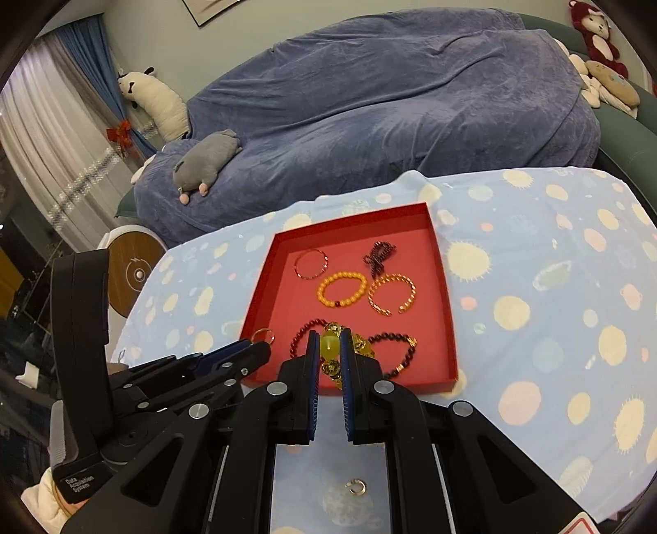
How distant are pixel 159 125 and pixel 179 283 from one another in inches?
64.58

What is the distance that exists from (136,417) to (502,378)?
0.955 ft

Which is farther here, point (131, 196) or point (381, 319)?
point (131, 196)

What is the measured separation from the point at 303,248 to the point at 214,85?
1.50 meters

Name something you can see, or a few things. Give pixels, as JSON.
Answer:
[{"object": "yellow bead bracelet", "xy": [329, 344]}, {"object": "small open ring", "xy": [356, 487]}]

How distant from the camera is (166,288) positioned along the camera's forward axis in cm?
54.6

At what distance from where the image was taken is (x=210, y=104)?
1.20 m

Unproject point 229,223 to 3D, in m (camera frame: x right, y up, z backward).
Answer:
(-0.445, 0.236, -1.056)

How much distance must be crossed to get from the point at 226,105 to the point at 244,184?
0.73 meters

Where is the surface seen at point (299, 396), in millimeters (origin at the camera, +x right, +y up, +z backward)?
(-10, -41, -79)

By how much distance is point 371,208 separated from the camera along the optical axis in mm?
436

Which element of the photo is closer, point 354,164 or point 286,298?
point 286,298

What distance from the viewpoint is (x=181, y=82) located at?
119.2 cm

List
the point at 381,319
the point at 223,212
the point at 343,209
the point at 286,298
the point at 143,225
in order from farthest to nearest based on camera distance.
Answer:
1. the point at 143,225
2. the point at 223,212
3. the point at 343,209
4. the point at 286,298
5. the point at 381,319

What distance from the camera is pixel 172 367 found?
14.7 centimetres

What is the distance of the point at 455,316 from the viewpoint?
0.861 ft

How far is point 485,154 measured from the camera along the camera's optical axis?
68.8cm

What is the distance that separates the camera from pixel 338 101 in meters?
1.00
